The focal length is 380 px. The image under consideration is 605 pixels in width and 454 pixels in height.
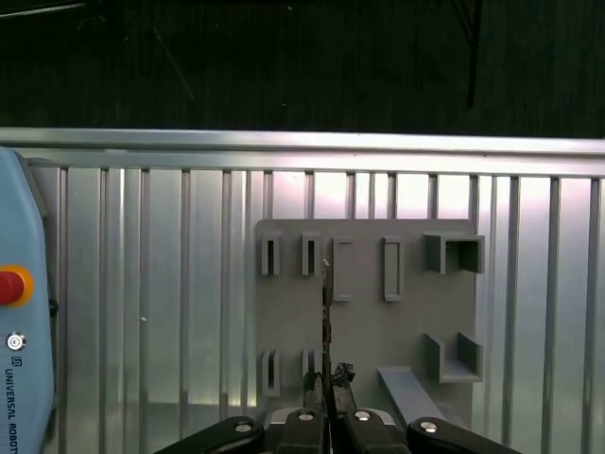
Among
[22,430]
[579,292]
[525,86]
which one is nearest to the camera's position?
[22,430]

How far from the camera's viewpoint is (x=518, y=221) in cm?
36.0

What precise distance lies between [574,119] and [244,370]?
1.33 meters

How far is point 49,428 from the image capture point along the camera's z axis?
364 millimetres

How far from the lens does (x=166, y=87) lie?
118.7 centimetres

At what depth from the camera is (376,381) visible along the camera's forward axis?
1.169ft

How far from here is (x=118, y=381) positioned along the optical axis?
0.36 metres

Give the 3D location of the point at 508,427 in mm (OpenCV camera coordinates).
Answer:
(202, 194, 363)

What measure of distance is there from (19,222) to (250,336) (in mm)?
229

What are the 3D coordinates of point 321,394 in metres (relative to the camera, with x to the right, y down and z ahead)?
(0.007, 0.064, 0.145)

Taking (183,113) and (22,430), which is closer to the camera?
(22,430)

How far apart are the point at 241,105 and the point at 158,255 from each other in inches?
36.51

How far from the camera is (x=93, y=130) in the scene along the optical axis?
35.8 cm

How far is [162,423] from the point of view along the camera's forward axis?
36.4 cm

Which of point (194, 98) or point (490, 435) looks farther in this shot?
point (194, 98)

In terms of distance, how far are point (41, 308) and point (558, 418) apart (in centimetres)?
49.7

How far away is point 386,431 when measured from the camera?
0.10 metres

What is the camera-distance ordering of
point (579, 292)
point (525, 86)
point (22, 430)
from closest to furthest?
1. point (22, 430)
2. point (579, 292)
3. point (525, 86)

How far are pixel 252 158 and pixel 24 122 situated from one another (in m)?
1.23

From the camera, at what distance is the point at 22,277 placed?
323mm

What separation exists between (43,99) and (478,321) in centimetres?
140.3

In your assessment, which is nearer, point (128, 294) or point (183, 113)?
point (128, 294)

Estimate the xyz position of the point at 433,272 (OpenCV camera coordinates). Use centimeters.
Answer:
(12.4, 4.0, 35.5)
